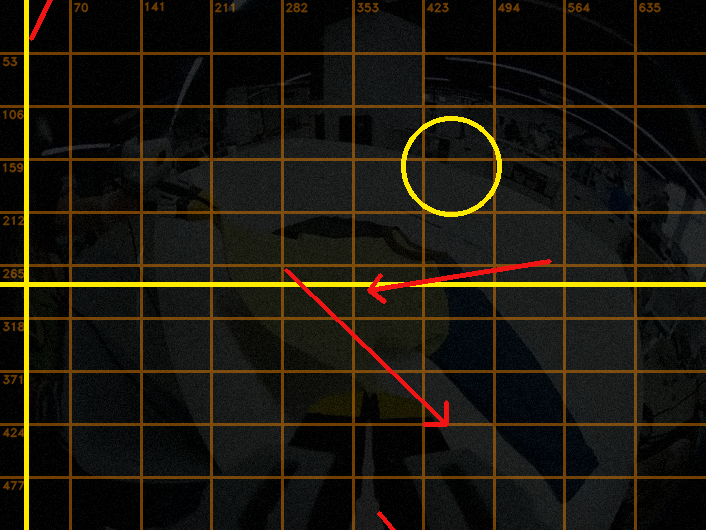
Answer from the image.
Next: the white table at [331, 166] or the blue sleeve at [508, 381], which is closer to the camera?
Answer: Pretty sure it's the blue sleeve.
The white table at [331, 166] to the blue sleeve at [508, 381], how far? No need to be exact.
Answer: About 918mm.
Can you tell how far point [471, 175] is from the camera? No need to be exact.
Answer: The depth is 876mm.
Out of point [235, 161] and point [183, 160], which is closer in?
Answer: It's point [235, 161].
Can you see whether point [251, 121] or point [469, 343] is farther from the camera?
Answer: That's point [251, 121].
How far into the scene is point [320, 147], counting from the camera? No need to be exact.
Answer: I'd say 1193mm.
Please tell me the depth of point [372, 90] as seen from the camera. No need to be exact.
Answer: That's 2060mm.
